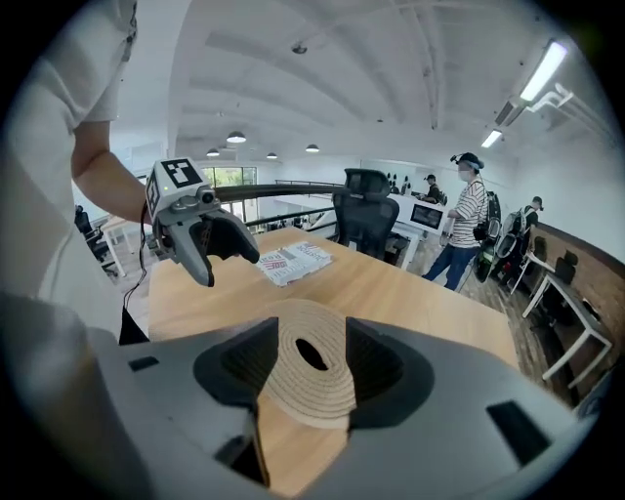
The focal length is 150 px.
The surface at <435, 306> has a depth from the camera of 37.3 centimeters.
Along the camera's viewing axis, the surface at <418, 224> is 117.1 centimeters out.
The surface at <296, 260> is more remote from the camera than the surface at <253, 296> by 13.0 centimeters.
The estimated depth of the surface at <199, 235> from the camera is 20.9 centimeters.
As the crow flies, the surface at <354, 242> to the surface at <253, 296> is 88.5 centimeters.
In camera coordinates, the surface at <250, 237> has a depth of 23.4 centimeters.
